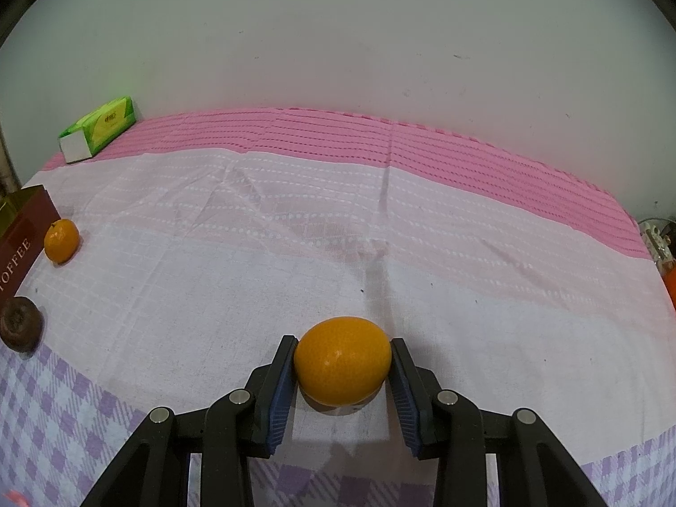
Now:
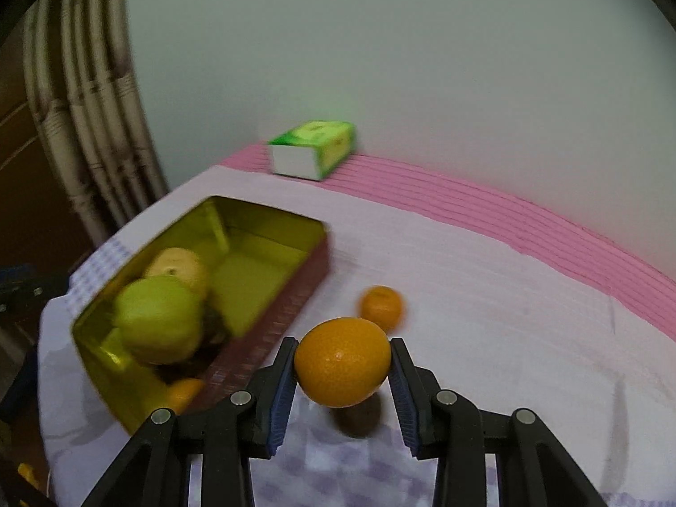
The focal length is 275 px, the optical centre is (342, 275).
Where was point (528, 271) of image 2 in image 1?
[241, 165]
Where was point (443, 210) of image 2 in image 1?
[177, 142]
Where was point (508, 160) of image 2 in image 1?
[259, 75]
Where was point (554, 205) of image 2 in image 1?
[324, 104]
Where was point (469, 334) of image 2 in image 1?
[127, 242]
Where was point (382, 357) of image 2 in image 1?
on the gripper
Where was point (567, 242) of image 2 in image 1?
[328, 130]
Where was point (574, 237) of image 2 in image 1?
[344, 125]
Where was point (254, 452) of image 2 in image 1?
on the gripper
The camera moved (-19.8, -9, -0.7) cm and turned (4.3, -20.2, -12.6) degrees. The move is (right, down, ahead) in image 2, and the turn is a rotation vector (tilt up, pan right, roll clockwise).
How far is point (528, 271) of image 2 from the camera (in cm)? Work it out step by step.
Same point in image 1: (241, 165)
Lens distortion: too large to triangulate
Depth by eye ~ 26.0 cm
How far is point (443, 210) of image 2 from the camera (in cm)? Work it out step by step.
Same point in image 1: (177, 142)
Lens distortion: too large to triangulate
Depth by eye ~ 34.3 cm
